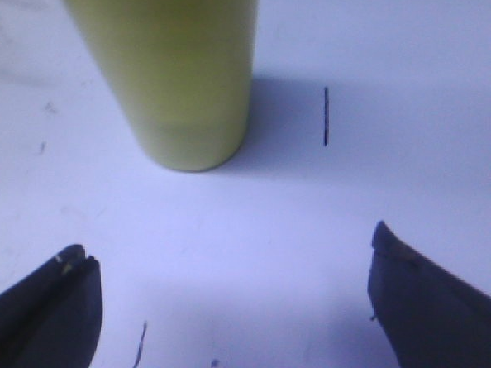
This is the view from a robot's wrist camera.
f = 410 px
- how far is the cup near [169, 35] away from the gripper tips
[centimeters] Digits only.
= 6.9
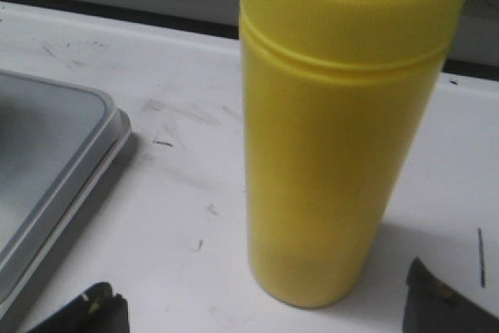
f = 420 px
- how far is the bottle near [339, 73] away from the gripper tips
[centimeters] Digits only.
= 6.7
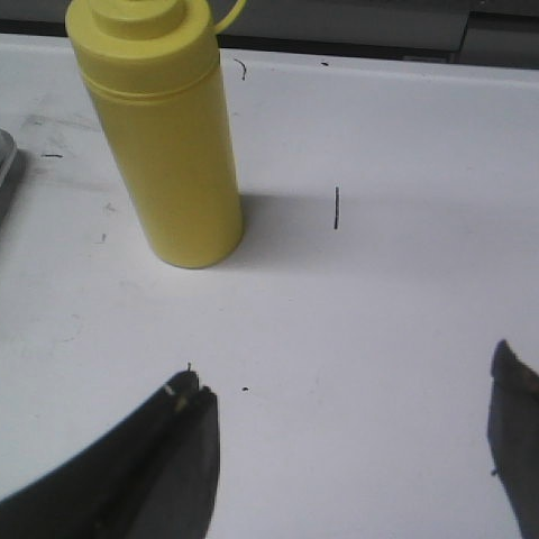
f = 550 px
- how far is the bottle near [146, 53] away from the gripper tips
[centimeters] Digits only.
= 17.8
